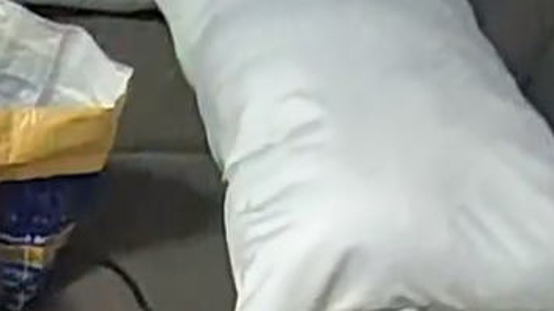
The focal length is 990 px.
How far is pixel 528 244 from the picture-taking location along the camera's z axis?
768 mm

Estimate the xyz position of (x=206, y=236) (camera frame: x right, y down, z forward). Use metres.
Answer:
(-0.058, 0.068, 0.826)

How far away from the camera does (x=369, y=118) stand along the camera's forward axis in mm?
806

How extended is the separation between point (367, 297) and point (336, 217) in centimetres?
6.3

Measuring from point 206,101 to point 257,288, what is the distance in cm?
26.1

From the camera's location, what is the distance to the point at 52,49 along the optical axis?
740 millimetres

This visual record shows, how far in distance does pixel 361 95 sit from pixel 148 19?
0.439 m

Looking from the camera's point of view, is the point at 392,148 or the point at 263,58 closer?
the point at 392,148

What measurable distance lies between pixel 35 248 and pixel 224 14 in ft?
1.042

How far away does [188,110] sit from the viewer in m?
1.026

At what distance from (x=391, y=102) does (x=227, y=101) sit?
14.1 centimetres

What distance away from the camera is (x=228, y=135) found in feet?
2.782

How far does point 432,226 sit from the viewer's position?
2.467 feet

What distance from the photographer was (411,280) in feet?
2.439

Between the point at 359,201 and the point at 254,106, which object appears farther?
the point at 254,106

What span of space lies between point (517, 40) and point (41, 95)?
26.19 inches

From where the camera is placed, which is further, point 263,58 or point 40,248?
point 263,58

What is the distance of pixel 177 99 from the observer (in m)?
1.017

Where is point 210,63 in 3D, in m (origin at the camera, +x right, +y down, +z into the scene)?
(-0.062, -0.086, 0.929)

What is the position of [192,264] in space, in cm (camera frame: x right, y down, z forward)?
(-6.8, 8.9, 80.2)

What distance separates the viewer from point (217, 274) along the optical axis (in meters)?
0.808
